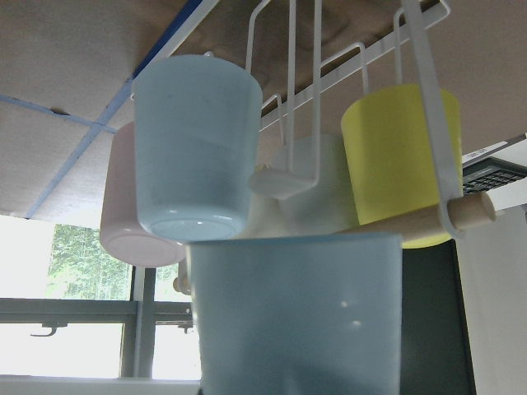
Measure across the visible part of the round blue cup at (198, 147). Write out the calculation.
Actual size: about 6.2 cm
Opposite edges: (136, 149), (256, 146)
Apparent size = sqrt((256 - 136)^2 + (149 - 146)^2) = 120 px
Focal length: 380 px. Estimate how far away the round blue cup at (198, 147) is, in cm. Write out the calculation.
Distance from the camera = focal length * actual size / apparent size = 380 * 6.2 / 120 = 19.6 cm
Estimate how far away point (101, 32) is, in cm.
28.0
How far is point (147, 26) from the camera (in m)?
0.28
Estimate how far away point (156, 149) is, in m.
0.18
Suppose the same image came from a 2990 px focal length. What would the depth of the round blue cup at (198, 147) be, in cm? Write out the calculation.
Distance from the camera = focal length * actual size / apparent size = 2990 * 6.2 / 120 = 154.5 cm
